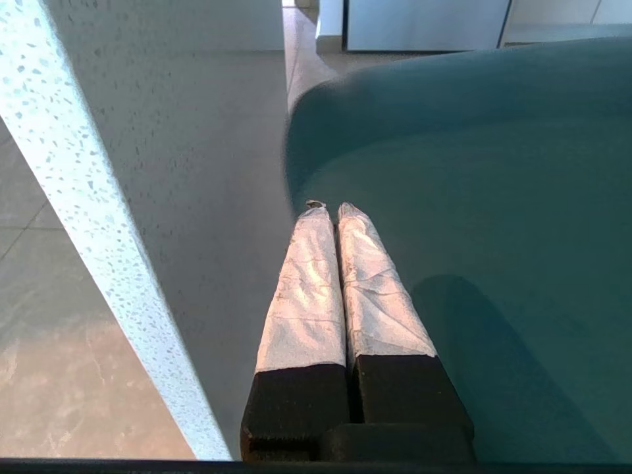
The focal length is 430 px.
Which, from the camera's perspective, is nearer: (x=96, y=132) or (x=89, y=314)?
(x=96, y=132)

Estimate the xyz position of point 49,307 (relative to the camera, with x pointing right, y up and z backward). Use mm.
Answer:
(-586, -154, -901)

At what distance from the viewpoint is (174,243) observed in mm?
263

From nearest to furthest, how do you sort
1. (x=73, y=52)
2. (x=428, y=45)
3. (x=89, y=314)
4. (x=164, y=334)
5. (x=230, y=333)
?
1. (x=73, y=52)
2. (x=164, y=334)
3. (x=230, y=333)
4. (x=89, y=314)
5. (x=428, y=45)

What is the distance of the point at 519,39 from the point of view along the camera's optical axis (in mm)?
1807

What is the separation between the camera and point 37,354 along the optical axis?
815 millimetres

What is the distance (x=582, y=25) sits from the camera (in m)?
1.776

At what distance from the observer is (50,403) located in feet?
2.439

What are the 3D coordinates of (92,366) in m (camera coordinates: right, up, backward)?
(-0.435, -0.252, -0.801)

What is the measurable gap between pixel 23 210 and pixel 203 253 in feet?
3.582

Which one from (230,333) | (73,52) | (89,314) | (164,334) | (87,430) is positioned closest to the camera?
(73,52)

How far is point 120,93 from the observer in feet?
0.616

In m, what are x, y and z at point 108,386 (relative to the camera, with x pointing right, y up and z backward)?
(-0.389, -0.280, -0.771)

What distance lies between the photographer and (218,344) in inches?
14.97

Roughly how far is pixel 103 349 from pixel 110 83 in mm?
787

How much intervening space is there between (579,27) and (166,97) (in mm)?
2079

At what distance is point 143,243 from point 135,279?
0.096ft

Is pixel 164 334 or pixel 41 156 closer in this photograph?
pixel 41 156

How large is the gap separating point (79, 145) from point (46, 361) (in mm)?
818

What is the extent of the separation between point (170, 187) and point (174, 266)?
0.050 m

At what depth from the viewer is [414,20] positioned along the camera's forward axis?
5.586 feet

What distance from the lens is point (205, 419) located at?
379 mm
